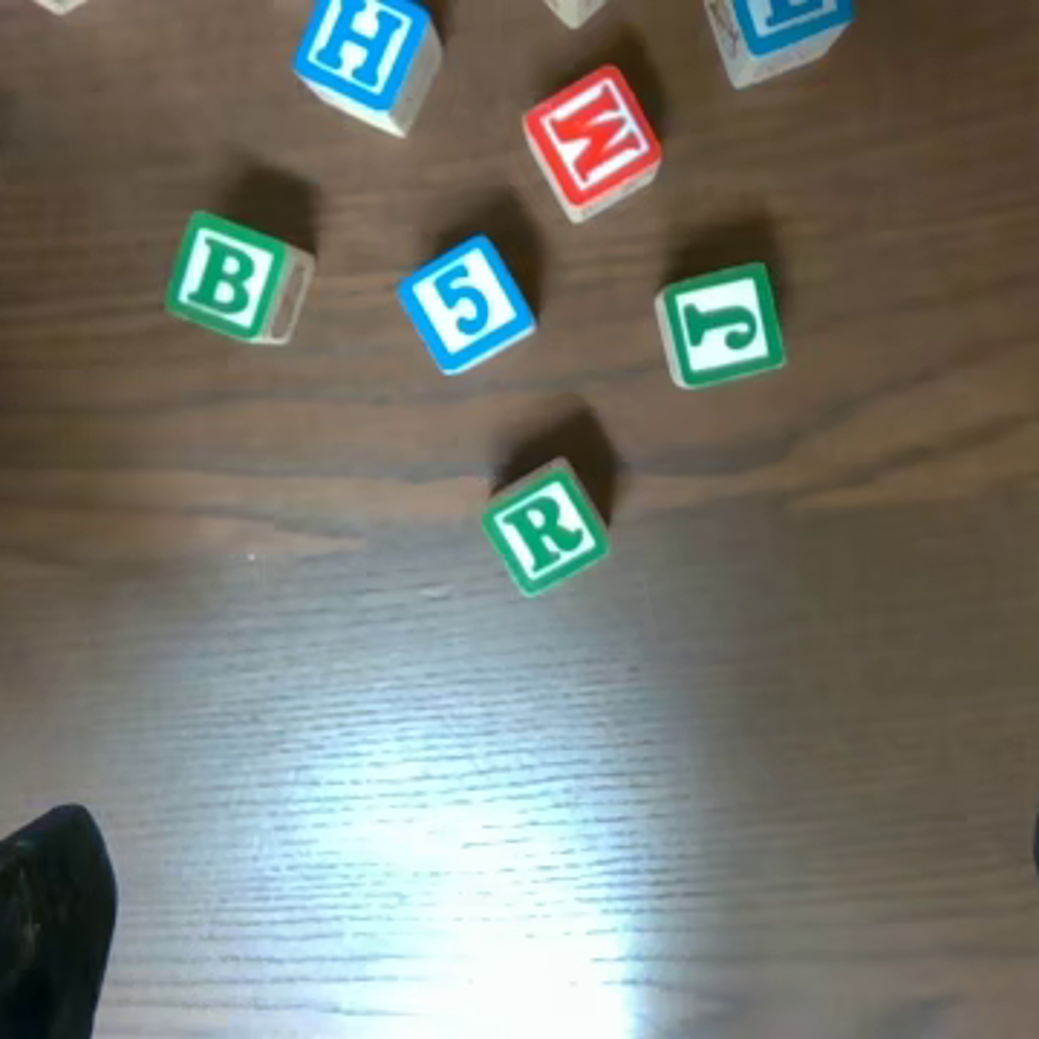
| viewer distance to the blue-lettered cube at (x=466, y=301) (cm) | 26.9 |
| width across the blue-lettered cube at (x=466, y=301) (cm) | 3.1 |
